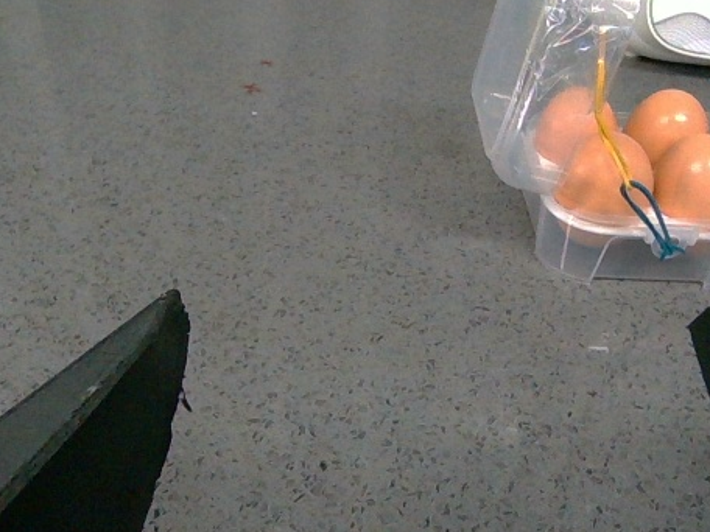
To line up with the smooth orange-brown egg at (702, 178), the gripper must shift right.
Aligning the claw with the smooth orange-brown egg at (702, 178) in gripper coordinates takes 121 mm right and 54 mm down.
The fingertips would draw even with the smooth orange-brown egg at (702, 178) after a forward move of 141 mm.
